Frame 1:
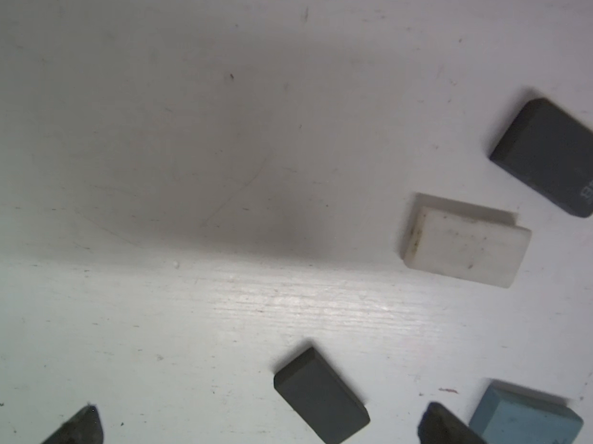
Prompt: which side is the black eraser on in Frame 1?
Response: Right.

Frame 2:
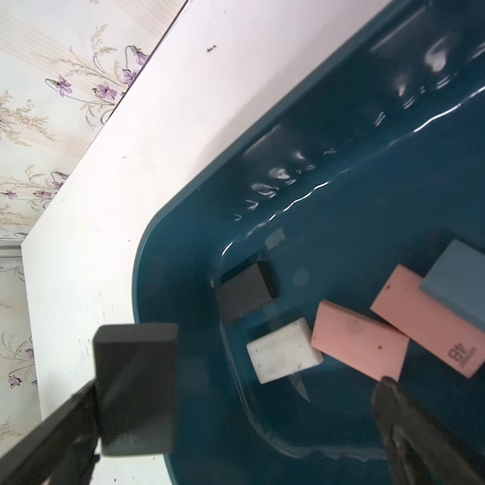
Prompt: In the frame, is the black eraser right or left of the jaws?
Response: Left.

